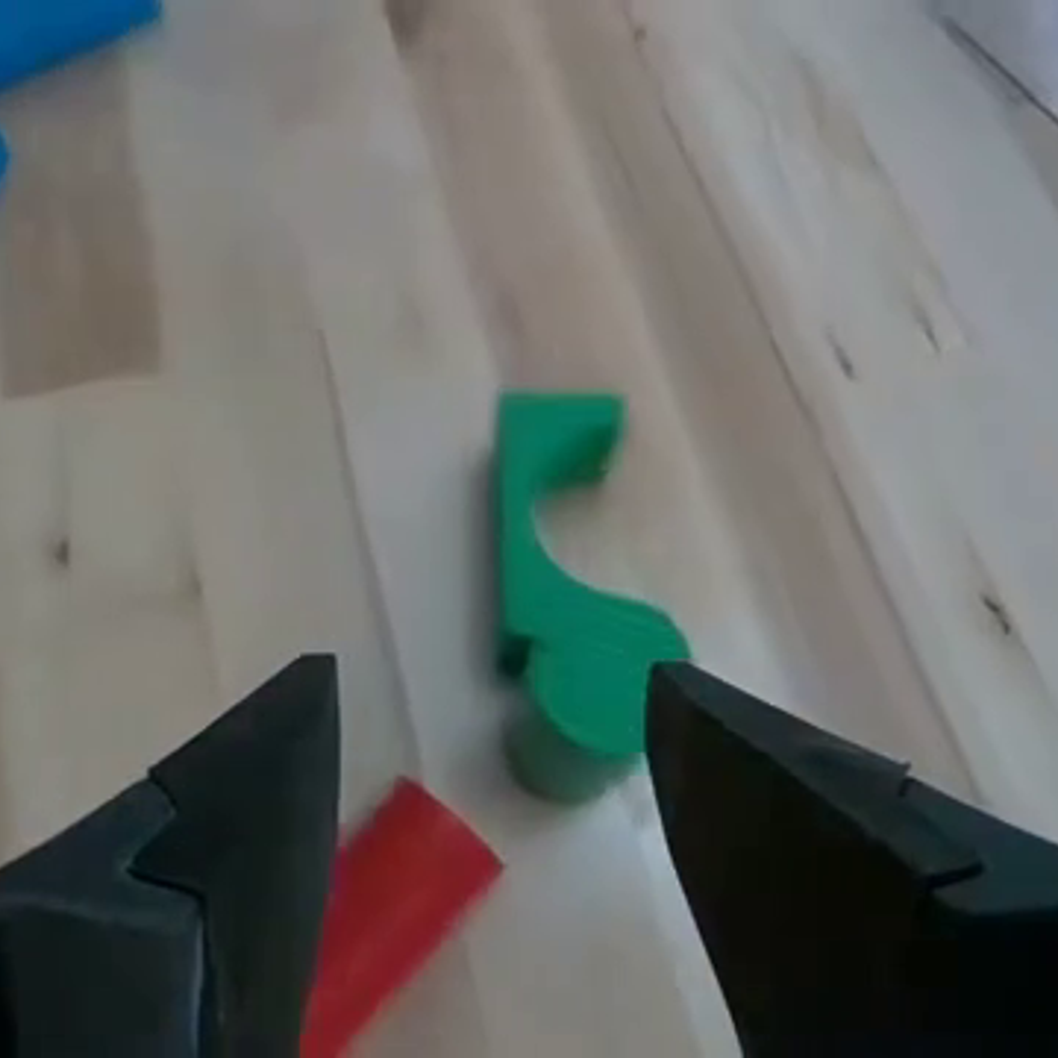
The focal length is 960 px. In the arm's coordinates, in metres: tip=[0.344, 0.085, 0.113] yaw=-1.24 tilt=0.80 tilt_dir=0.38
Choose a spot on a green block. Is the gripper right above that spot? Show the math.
Green block: at (586, 636)
Spot straight below the gripper: (490, 835)
Error right in the image: about 0.017 m
Error up in the image: about 0.026 m
Image right, in the arm's axes = (cos(yaw), sin(yaw)) = (cos(-1.24), sin(-1.24)) = (0.325, -0.946)
Image up, in the arm's axes = (-sin(yaw), cos(yaw)) = (0.946, 0.325)
Move = error right * image right + error up * image up = 0.017 * (0.325, -0.946) + 0.026 * (0.946, 0.325) = (0.030, -0.008) m
Goal = tip + move = (0.344, 0.085) + (0.030, -0.008) = (0.374, 0.077) m
Length of the move = sqrt(0.030^2 + (-0.008)^2) = 0.031 m
Lined up (within 0.02 m)? 0.031 >= 0.02, so no
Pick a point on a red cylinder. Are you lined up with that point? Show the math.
Red cylinder: at (415, 868)
Spot straight below the gripper: (490, 835)
Error right in the image: about -0.015 m
Error up in the image: about -0.010 m
Image right, in the arm's axes = (cos(yaw), sin(yaw)) = (cos(-1.24), sin(-1.24)) = (0.325, -0.946)
Image up, in the arm's axes = (-sin(yaw), cos(yaw)) = (0.946, 0.325)
Move = error right * image right + error up * image up = -0.015 * (0.325, -0.946) + (-0.010) * (0.946, 0.325) = (-0.014, 0.011) m
Goal = tip + move = (0.344, 0.085) + (-0.014, 0.011) = (0.330, 0.096) m
Length of the move = sqrt((-0.014)^2 + 0.011^2) = 0.018 m
Lined up (within 0.02 m)? 0.018 < 0.02, so yes
